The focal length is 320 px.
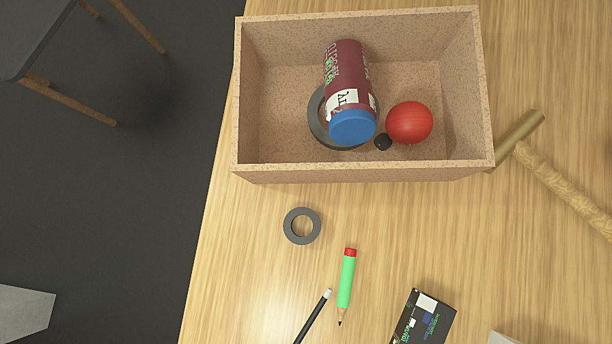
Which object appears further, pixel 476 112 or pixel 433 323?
pixel 433 323

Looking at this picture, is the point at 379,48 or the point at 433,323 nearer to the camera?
the point at 433,323

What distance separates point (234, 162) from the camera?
0.376m

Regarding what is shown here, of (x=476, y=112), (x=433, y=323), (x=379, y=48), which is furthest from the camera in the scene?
(x=379, y=48)

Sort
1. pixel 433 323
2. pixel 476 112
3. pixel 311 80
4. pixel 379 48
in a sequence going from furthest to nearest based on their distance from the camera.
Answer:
pixel 311 80 > pixel 379 48 > pixel 433 323 > pixel 476 112

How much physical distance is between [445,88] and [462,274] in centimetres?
27.1

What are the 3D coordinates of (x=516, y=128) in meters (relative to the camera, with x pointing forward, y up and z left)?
(0.456, 0.062, -0.300)

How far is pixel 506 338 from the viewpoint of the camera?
1.327 ft

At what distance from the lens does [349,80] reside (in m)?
0.389

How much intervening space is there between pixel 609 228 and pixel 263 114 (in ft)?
1.660

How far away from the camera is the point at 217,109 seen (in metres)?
1.351

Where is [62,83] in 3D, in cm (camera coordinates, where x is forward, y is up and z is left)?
(142.1, 39.3, 108.2)

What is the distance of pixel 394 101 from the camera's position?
49.6 centimetres

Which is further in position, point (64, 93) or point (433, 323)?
point (64, 93)

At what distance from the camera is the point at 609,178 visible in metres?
0.459

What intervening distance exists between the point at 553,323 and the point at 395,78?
0.409 m

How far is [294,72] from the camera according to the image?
515 millimetres

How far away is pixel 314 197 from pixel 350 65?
0.642 ft

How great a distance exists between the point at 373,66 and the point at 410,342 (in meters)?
0.399

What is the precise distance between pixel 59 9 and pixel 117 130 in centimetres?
52.4

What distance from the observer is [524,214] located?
45.9 centimetres

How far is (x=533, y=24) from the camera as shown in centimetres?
50.5

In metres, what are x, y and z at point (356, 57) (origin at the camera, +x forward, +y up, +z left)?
(0.412, 0.147, -0.066)
